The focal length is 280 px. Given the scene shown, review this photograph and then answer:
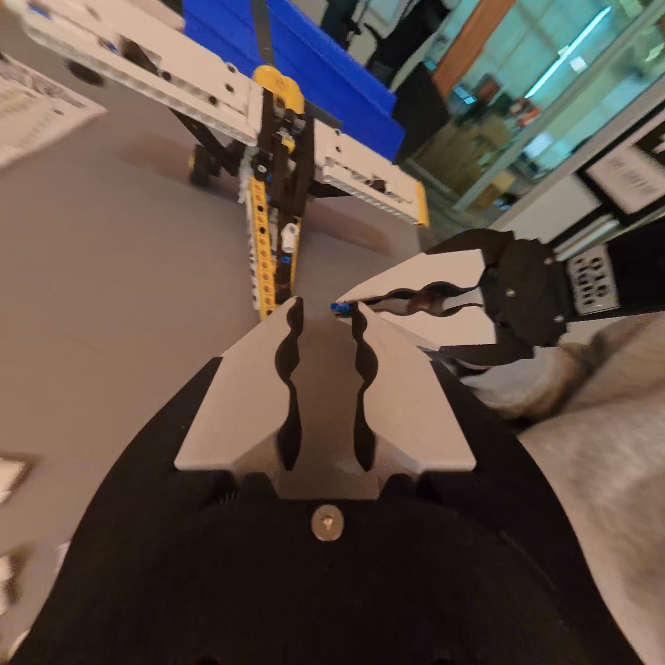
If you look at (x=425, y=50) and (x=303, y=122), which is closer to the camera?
(x=303, y=122)

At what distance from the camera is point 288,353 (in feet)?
0.333

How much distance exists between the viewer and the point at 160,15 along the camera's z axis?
40.5 cm

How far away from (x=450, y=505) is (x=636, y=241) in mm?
177

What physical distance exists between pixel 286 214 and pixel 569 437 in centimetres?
27.1

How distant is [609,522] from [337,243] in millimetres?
320

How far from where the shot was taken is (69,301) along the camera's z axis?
148 mm

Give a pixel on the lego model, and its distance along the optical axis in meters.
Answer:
(277, 187), 0.171 meters

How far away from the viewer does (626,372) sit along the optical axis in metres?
0.234

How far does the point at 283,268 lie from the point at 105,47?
13.7 centimetres

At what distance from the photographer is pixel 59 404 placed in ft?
0.409

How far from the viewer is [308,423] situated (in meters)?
0.184

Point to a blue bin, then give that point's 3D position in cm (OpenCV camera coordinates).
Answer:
(316, 72), at (-1.8, -30.2, 32.4)

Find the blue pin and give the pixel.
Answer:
[339, 307]

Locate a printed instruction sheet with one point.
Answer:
[32,108]

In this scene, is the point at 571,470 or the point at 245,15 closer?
the point at 571,470

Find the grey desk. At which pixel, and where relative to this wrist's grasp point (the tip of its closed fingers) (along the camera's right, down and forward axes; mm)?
(108,269), offset (-136, -23, 16)

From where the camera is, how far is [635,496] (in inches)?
6.97

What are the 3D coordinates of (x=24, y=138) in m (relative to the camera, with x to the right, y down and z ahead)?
(-0.206, -0.129, 0.186)

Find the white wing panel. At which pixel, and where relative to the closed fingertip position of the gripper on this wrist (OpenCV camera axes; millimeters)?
(144, 72), offset (-95, -117, -12)

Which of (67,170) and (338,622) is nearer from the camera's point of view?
(338,622)

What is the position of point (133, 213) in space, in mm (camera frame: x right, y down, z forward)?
(-142, -85, 199)

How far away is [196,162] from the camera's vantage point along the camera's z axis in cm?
22.8
